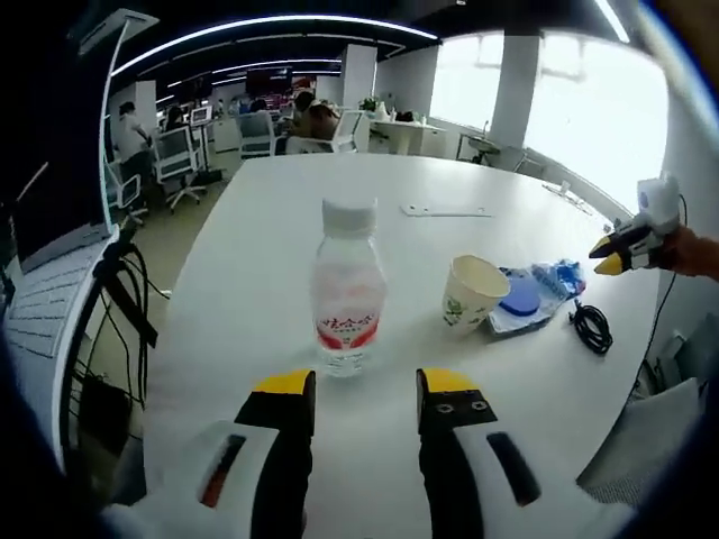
- What distance is there between the round white table at pixel (258,226) and the paper cup at pixel (471,294)?
- Around 0.387 m
- Give an estimate of the distance between the spot at pixel (434,311) and the spot at pixel (308,245).
- Around 0.225 m
- depth check: the paper cup at pixel (471,294) beyond the spot at pixel (308,245)? Return a boolean.
- False
- Q: distance between the spot at pixel (391,411) and the spot at pixel (442,121)?
- Around 4.540 m
- What's the camera depth reading for the round white table at pixel (258,226)?
- Around 0.420 m
- At what distance from the camera does the spot at pixel (434,311) appear?
- Around 0.297 m
- So how far away from us is the spot at pixel (442,121) in this picture?
- Around 3.539 m
